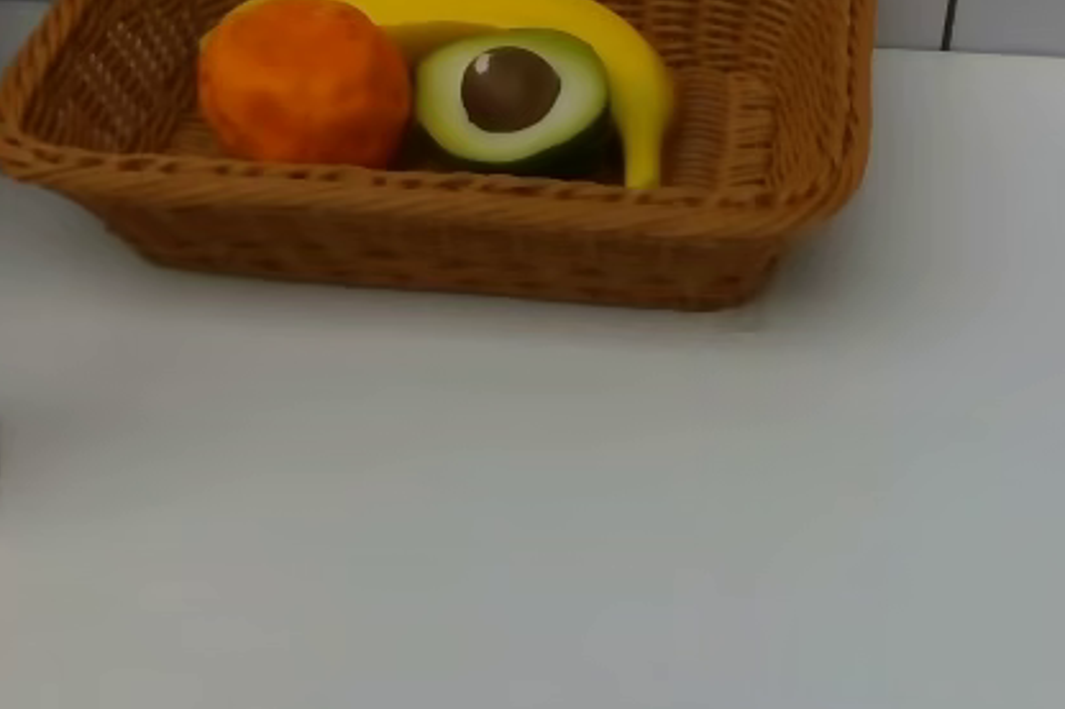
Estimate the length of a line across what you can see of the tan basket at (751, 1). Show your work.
Actual span ≈ 29.9 cm
Edge pixels: (12, 67), (868, 116)
Span in pixels = √((868 − 12)² + (116 − 67)²) = 857 px
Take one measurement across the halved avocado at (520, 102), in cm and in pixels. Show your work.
Actual span ≈ 7.3 cm
Edge pixels: (416, 102), (608, 102)
Span in pixels = 608 − 416 = 192 px
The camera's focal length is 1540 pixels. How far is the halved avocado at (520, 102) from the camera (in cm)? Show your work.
Distance = focal length × actual span / span in pixels = 1540 × 7.3 / 192 = 58.6 cm
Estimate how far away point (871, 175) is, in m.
0.62
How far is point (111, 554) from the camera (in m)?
0.48
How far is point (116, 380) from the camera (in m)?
0.54
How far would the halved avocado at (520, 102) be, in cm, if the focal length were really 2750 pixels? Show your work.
Distance = focal length × actual span / span in pixels = 2750 × 7.3 / 192 = 104.6 cm
